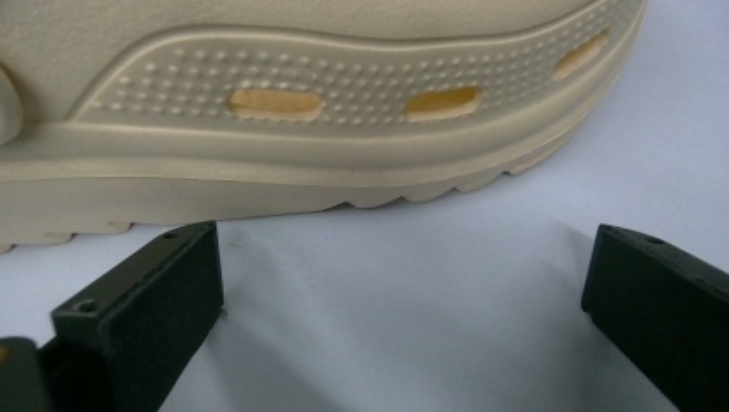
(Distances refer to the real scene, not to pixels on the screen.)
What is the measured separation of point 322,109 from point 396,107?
16 millimetres

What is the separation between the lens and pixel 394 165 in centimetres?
9.3

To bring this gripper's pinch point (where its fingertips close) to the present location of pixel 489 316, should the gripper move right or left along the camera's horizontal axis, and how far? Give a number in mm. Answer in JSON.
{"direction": "right", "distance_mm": 24}

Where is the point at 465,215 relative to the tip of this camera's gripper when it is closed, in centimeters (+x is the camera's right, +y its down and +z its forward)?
(2.1, -0.4, -0.1)

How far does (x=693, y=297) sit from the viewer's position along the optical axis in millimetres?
60

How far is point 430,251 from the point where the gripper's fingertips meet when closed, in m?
0.013

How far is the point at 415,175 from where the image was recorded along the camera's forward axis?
98 mm

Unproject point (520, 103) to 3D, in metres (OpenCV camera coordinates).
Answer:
(0.038, -0.025, 0.090)

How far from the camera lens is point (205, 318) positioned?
0.259 ft

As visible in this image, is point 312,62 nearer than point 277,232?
Yes

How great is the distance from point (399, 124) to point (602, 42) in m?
0.055

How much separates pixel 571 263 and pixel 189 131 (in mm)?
103

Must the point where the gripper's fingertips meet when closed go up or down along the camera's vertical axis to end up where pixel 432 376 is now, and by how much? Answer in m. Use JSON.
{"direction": "down", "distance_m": 0.036}

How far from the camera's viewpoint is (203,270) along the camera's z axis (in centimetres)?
7.7

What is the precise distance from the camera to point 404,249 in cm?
10.7

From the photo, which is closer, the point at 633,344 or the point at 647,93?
the point at 633,344

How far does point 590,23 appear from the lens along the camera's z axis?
8.1 centimetres

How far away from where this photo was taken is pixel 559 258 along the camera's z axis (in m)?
0.105

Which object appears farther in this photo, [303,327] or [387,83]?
[303,327]

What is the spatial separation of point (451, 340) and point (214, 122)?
0.253 feet

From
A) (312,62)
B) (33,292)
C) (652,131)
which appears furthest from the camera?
(652,131)

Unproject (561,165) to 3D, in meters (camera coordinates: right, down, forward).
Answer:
(0.063, -0.013, 0.119)

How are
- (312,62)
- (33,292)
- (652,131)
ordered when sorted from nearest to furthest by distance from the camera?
(312,62) < (33,292) < (652,131)

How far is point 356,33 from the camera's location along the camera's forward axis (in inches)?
2.65

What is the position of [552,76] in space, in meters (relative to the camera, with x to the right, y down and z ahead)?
(0.045, -0.031, 0.089)

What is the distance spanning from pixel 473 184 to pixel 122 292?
0.293 feet
